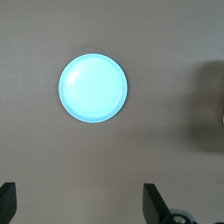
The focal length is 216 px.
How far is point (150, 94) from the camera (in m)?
0.60
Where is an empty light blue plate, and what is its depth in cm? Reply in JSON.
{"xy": [93, 88], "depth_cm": 59.6}
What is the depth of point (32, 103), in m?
0.62
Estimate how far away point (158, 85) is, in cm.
59.3
